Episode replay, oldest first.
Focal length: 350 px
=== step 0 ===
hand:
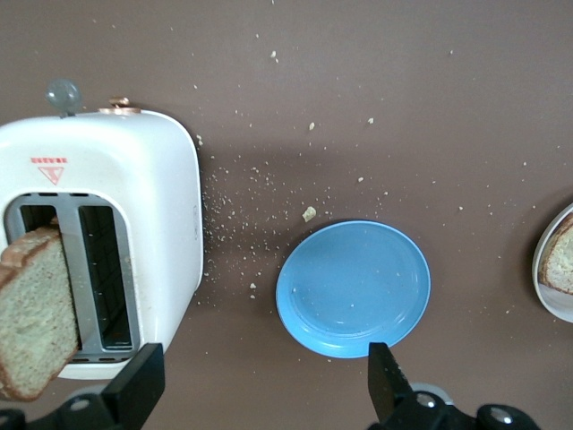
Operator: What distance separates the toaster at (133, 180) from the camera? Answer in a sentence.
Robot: That's 251 millimeters.
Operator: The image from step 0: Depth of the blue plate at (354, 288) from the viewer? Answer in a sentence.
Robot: The blue plate at (354, 288) sits about 462 millimeters away.
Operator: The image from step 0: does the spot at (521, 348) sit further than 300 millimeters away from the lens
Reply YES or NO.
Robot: YES
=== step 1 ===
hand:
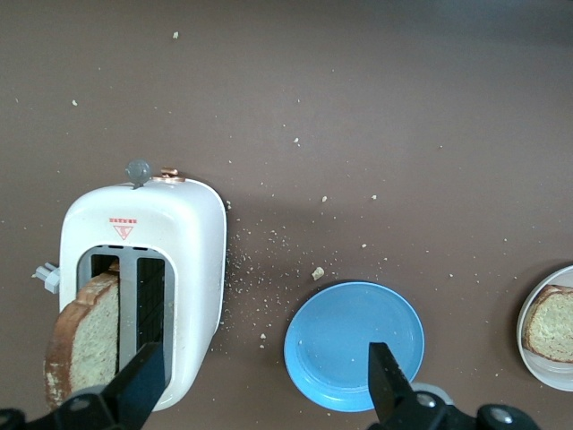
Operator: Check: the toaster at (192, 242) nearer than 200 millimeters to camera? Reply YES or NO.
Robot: NO
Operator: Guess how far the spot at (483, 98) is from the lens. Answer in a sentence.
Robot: The spot at (483, 98) sits about 459 millimeters away.
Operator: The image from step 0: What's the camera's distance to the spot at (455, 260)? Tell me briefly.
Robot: About 462 millimeters.
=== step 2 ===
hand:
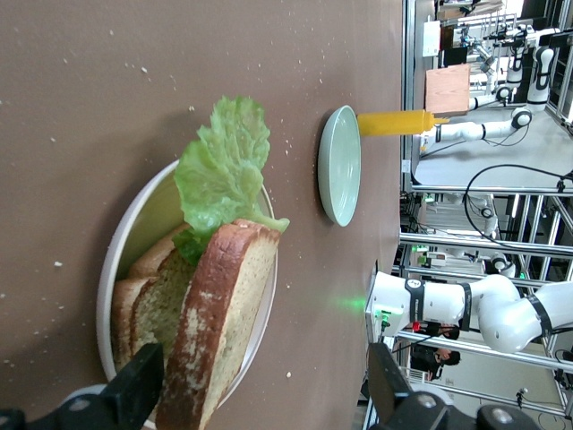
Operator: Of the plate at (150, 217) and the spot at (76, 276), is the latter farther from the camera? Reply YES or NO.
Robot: NO
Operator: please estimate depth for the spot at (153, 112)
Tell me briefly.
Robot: Depth: 227 millimeters.
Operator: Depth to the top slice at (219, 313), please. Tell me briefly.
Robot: Estimated at 154 millimeters.
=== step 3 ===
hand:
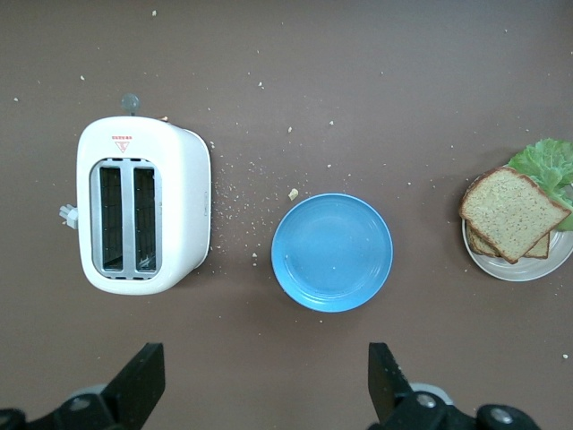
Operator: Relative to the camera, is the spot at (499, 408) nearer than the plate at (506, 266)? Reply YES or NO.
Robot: YES
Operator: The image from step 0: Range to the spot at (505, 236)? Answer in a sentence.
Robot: That's 454 millimeters.
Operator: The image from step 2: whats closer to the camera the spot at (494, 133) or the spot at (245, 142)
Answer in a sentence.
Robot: The spot at (245, 142) is closest.
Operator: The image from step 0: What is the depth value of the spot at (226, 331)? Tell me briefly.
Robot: About 480 millimeters from the camera.
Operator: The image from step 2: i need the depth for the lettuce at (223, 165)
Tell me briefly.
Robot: Roughly 205 millimeters from the viewpoint.
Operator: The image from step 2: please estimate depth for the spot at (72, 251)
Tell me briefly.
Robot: 184 millimeters or so.
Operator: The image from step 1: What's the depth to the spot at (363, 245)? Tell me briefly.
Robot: 487 millimeters from the camera.
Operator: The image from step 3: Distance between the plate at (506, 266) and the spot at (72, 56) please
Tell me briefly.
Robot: About 792 millimeters.
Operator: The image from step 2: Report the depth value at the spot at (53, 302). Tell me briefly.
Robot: Estimated at 176 millimeters.
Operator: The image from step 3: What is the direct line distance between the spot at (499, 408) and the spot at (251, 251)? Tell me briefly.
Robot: Close to 510 millimeters.
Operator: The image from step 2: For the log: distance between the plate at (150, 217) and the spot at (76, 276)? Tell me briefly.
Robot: Just about 53 millimeters.
